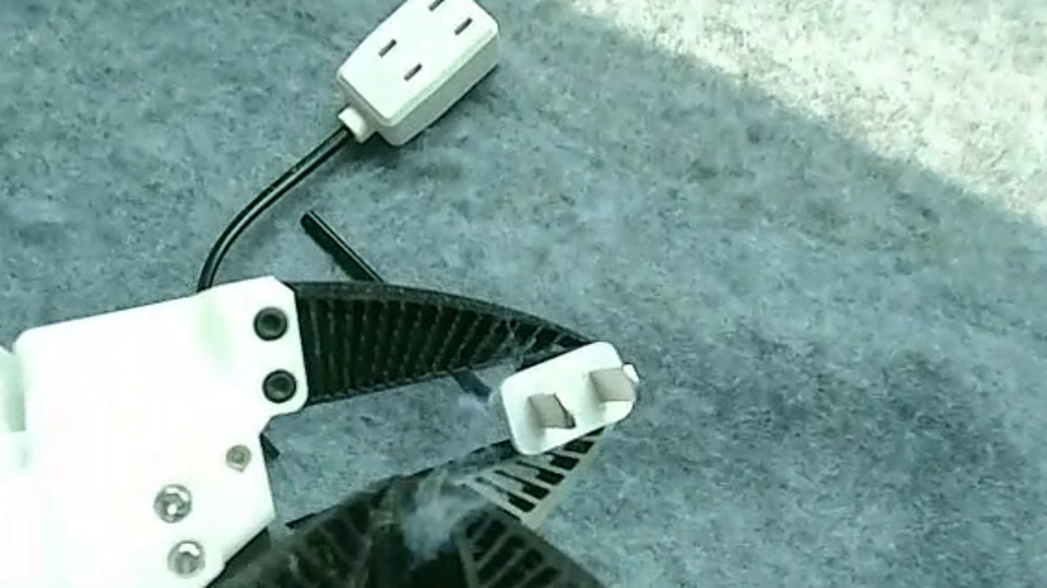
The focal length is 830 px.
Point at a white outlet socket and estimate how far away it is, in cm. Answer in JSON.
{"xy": [420, 60], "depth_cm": 26.5}
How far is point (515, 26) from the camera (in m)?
0.289
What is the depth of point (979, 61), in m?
0.289
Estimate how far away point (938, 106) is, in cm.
28.7
